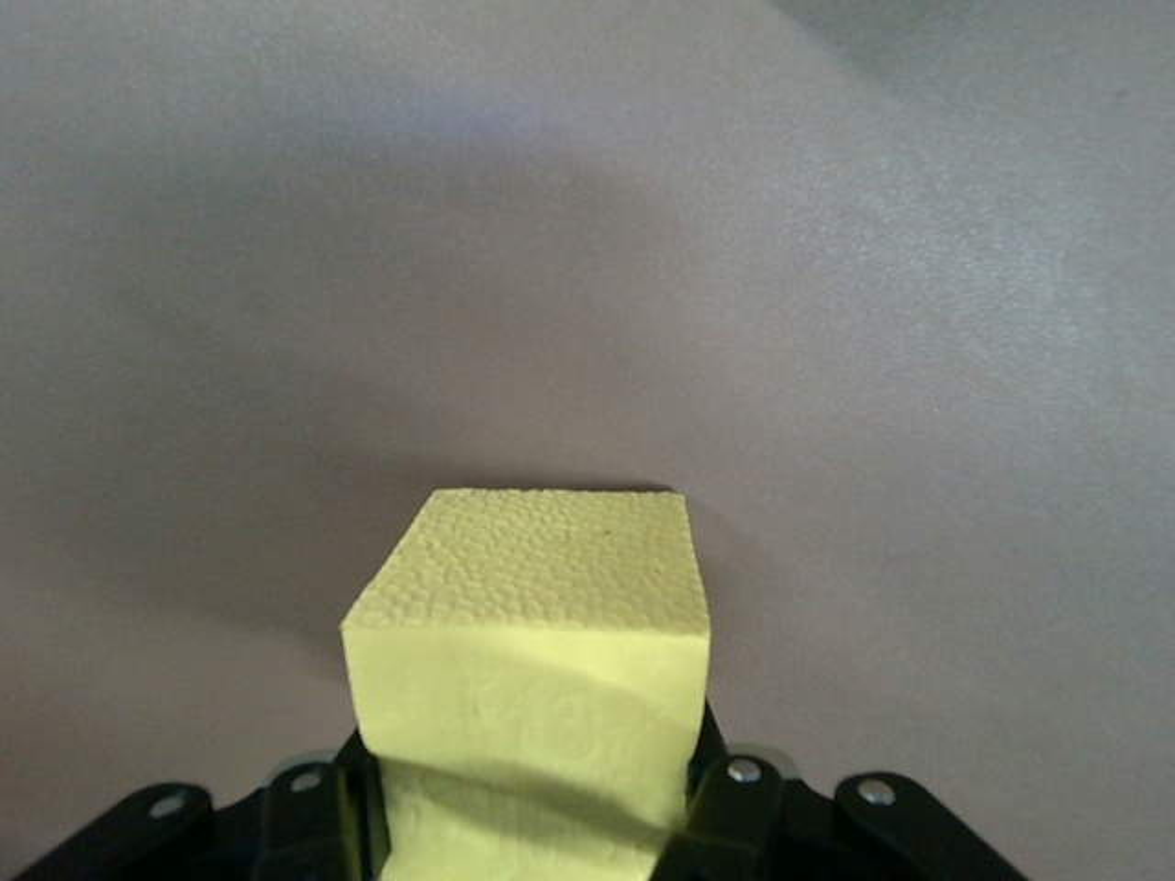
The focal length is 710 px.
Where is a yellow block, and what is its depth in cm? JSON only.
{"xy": [527, 637], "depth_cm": 11.5}
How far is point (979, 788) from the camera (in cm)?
18.9
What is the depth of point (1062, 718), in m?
0.181
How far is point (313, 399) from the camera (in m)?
0.165
